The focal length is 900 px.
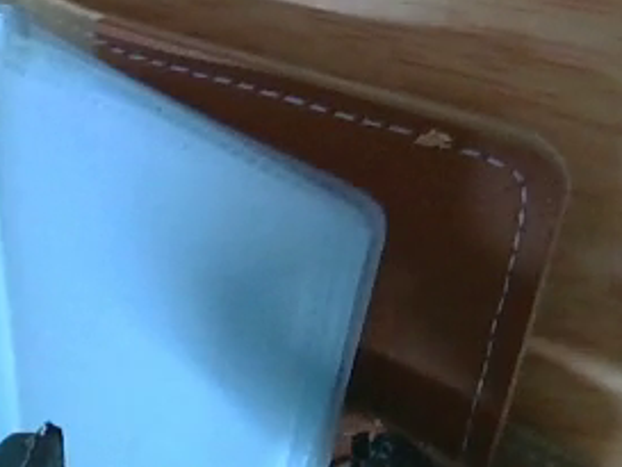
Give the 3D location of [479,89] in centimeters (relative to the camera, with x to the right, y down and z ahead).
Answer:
(1.8, -1.6, 9.8)

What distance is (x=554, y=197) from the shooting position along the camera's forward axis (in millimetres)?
99

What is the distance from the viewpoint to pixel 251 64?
0.346 ft

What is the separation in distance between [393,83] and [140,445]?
2.35 inches

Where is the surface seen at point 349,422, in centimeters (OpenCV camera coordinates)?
(0.4, 2.2, 11.0)

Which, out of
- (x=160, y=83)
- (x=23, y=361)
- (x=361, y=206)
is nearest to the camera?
(x=361, y=206)

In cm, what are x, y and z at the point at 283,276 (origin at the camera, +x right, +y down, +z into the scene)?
(-0.3, 0.4, 9.4)

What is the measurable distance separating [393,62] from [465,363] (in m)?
0.04

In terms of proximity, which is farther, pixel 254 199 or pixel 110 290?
pixel 110 290

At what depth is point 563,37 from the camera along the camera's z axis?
92 mm

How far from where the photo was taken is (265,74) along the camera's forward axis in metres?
0.10

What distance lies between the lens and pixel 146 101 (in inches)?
4.00

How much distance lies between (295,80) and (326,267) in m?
0.03

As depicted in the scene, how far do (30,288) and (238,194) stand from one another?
51 millimetres

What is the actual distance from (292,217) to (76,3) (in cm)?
4.8

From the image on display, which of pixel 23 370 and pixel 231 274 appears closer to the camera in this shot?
pixel 231 274

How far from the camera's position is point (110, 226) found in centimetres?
11.2

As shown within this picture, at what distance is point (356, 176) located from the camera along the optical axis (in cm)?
10.3

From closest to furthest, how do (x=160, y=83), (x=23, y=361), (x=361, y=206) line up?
(x=361, y=206) → (x=160, y=83) → (x=23, y=361)

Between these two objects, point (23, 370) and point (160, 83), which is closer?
point (160, 83)

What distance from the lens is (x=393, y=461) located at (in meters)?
0.09

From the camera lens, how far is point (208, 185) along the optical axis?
0.10m
